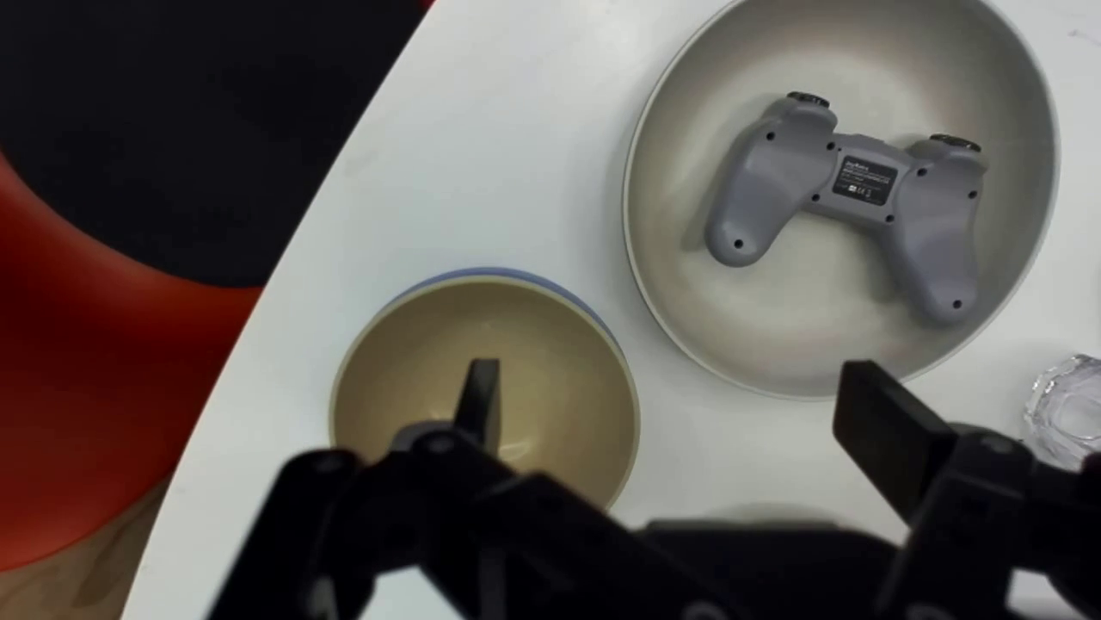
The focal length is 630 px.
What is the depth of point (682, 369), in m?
0.40
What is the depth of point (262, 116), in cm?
66.9
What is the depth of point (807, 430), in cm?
40.9
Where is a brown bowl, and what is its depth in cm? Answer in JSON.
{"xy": [559, 371], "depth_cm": 36.0}
